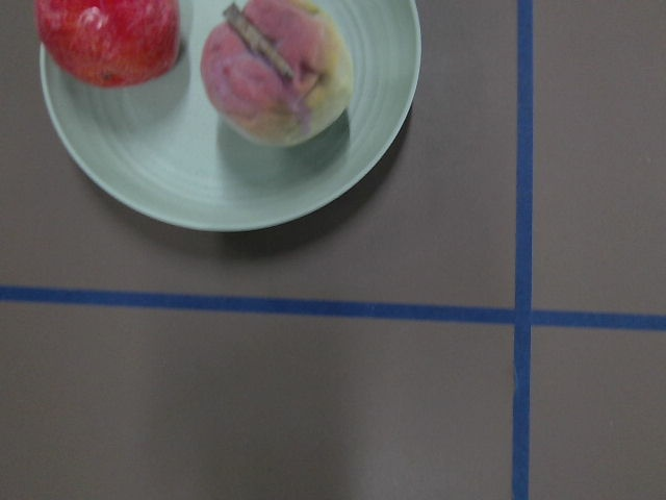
The camera is separated from pixel (396, 244) by 307 mm.
Pixel (109, 283) lies at roughly 309 mm from the camera.
The depth of pixel (27, 276) is 310 mm.
The estimated depth of pixel (555, 363) from the camera is 299 mm.
